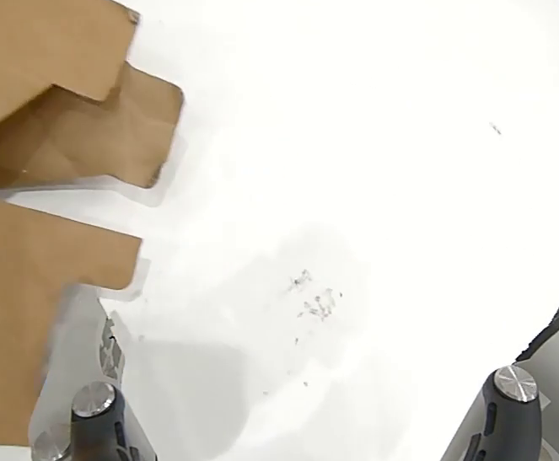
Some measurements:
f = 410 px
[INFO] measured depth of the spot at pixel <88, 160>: 16.2 cm
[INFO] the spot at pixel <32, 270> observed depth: 14.2 cm
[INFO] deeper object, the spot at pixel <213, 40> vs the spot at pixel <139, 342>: the spot at pixel <213, 40>
